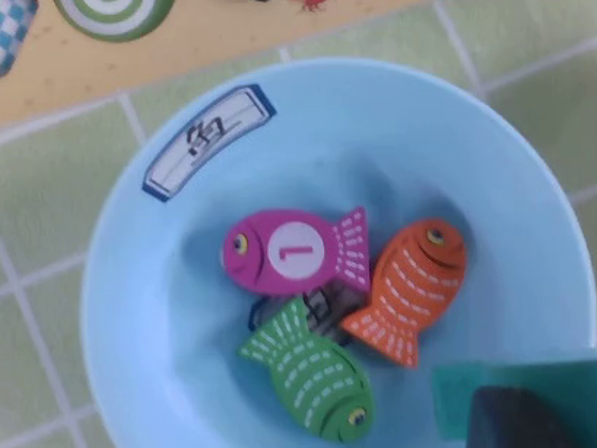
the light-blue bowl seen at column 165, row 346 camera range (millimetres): 244
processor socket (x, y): no processor socket in this image
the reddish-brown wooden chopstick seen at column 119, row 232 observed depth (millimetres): not in this picture
